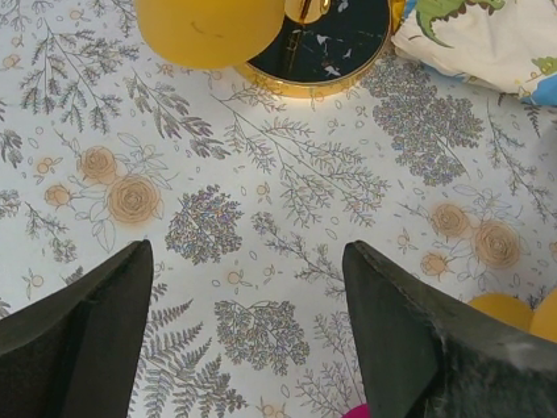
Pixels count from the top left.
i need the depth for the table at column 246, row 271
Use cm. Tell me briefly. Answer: Roughly 38.8 centimetres from the viewpoint.
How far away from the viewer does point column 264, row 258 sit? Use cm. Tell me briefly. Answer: About 39.2 centimetres from the camera.
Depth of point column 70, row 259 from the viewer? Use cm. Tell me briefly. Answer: Close to 37.4 centimetres.
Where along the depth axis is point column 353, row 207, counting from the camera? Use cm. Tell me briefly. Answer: Looks like 41.2 centimetres.
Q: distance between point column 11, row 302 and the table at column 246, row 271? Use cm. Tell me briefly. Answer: ~17.1 centimetres
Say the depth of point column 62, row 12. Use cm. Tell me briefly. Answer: Roughly 42.5 centimetres from the viewpoint.
